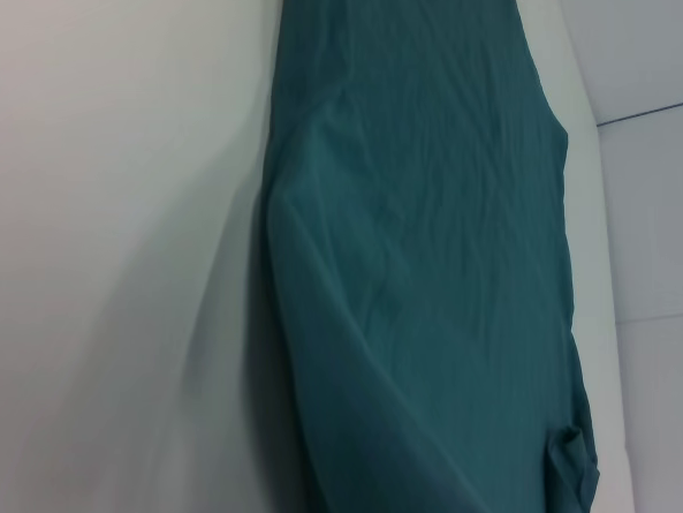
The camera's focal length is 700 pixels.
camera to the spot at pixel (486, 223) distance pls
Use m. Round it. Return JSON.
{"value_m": 0.49}
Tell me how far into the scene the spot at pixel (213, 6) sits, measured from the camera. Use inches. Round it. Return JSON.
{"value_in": 9}
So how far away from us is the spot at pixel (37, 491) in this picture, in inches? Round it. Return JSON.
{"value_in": 6}
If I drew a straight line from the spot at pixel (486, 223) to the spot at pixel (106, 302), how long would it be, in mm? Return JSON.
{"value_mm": 359}
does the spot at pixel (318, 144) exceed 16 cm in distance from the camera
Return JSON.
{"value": true}
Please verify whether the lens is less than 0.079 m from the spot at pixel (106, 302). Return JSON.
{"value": false}
